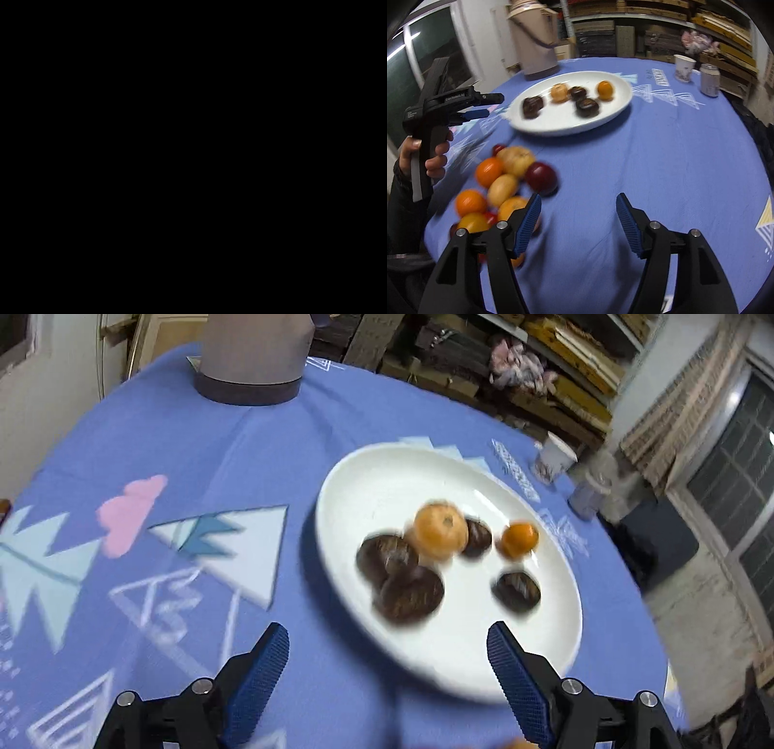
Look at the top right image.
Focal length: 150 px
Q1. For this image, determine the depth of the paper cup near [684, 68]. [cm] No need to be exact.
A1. 31cm

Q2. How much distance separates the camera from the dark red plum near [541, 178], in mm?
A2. 156mm

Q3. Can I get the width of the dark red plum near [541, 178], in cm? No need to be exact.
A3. 4cm

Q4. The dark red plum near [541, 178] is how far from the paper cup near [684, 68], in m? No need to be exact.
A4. 0.50m

